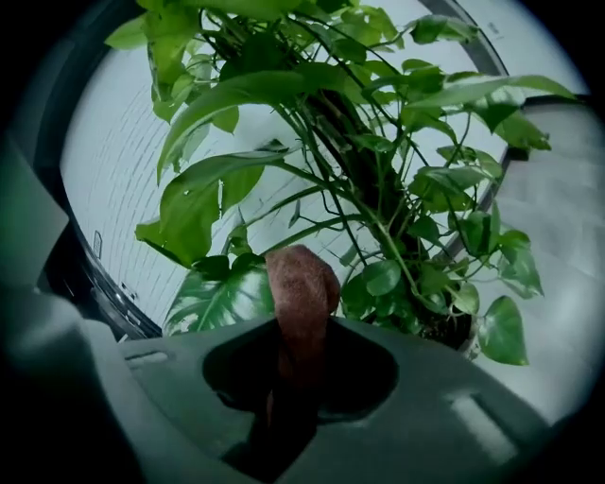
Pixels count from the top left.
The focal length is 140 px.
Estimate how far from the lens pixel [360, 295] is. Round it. Roughly 24 centimeters.
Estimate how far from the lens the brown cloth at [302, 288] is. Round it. Roughly 9 centimeters.
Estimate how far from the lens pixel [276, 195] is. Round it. Roughly 53 centimeters.
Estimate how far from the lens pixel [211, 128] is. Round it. Roughly 41 centimeters.
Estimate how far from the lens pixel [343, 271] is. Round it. Roughly 68 centimeters.
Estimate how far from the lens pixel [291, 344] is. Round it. Roughly 8 centimeters.
